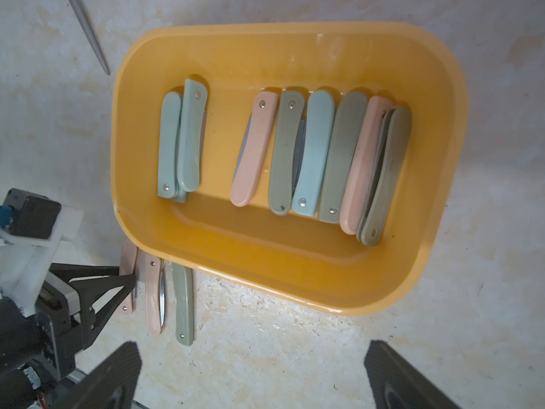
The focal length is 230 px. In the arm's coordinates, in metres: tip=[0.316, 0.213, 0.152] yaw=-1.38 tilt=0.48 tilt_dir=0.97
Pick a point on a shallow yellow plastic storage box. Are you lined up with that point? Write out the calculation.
Shallow yellow plastic storage box: at (291, 255)
Spot straight below the gripper: (305, 247)
Error right in the picture ≈ -0.013 m
Error up in the picture ≈ -0.007 m
Picture right, in the arm's axes = (cos(yaw), sin(yaw)) = (cos(-1.38), sin(-1.38)) = (0.190, -0.982)
Picture up, in the arm's axes = (-sin(yaw), cos(yaw)) = (0.982, 0.190)
Move = error right × picture right + error up × picture up = -0.013 × (0.190, -0.982) + (-0.007) × (0.982, 0.190) = (-0.009, 0.011) m
New position = tip + move = (0.316, 0.213) + (-0.009, 0.011) = (0.307, 0.224) m
Distance to move = √((-0.009)² + 0.011²) = 0.014 m
Lined up (within 0.02 m)? 0.014 < 0.02, so yes
